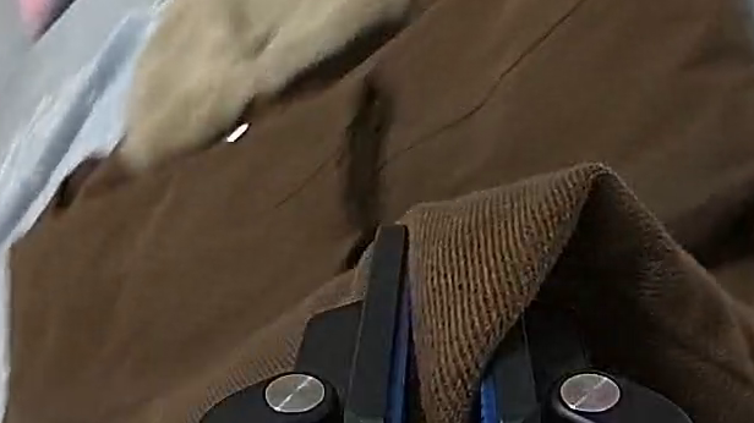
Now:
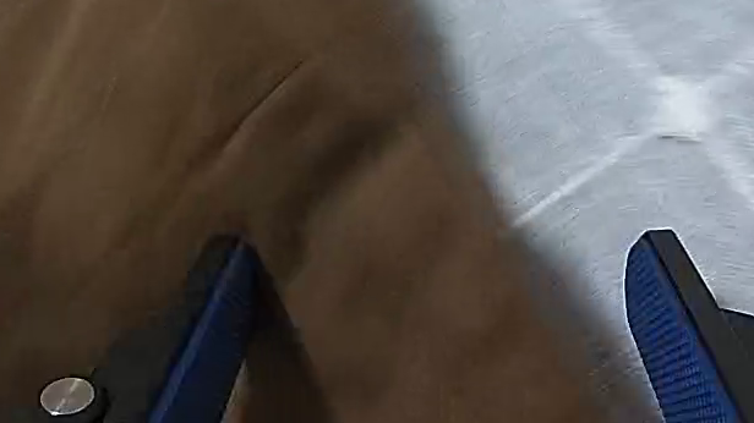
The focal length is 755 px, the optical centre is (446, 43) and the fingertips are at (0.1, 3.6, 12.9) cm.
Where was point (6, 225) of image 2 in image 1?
[480, 117]
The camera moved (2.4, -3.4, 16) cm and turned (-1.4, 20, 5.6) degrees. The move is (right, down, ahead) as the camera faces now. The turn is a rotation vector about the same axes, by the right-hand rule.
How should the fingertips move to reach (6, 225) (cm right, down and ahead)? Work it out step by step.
Match in image 1: (480, 117)
Lens distortion: too large to triangulate
Depth by eye: about 18.8 cm
Right of the camera: about -12.8 cm
Down from the camera: about 5.3 cm
Offset = (right, down, depth) - fingertips = (-12.8, 5.3, 18.8) - (0.1, 3.6, 12.9) = (-12.9, 1.7, 5.9) cm
Would the fingertips close on that exact spot? no
